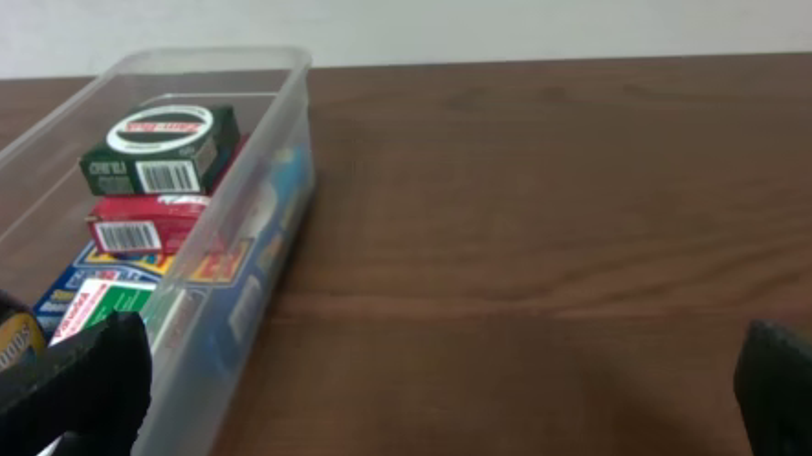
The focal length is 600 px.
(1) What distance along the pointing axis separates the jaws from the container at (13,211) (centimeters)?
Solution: Approx. 19.0 cm.
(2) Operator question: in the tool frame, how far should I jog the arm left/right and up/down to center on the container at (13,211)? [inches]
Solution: It's 8.8 in left and 3.4 in down.
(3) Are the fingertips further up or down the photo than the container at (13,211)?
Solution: The fingertips are further down in the photo.
